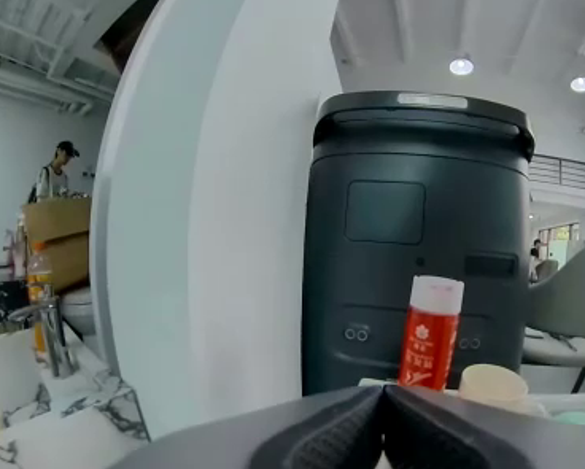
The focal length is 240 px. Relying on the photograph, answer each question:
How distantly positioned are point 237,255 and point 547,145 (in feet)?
21.466

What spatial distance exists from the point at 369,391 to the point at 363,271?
0.368 m

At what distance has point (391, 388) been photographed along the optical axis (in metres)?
0.084

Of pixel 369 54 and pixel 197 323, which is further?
pixel 369 54

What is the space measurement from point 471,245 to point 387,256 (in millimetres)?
165

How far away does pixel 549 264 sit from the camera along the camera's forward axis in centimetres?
225.3

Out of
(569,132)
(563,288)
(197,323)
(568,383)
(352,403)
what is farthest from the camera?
(569,132)

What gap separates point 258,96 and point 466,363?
1.870ft

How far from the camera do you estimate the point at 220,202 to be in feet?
0.892

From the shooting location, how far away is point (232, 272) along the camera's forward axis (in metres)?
0.288

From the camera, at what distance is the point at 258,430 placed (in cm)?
6.5

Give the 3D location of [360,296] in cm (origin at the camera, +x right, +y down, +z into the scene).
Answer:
(12.5, 11.9, 43.8)

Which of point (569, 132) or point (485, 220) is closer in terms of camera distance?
point (485, 220)

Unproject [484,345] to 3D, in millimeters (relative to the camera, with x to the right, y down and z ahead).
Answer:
(359, 215, 329)

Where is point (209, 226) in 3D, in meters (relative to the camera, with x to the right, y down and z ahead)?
(-0.086, -0.009, 0.259)

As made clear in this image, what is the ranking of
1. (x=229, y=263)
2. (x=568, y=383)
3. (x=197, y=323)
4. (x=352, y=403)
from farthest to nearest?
(x=568, y=383) > (x=229, y=263) > (x=197, y=323) > (x=352, y=403)

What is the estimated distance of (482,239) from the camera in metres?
0.351

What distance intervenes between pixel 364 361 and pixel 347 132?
18.68 inches

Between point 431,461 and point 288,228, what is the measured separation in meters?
0.358

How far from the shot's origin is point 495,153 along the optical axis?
0.355 metres

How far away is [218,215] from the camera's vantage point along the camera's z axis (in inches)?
10.65

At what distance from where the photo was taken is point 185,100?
0.864 ft

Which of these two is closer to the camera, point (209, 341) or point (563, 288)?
point (209, 341)
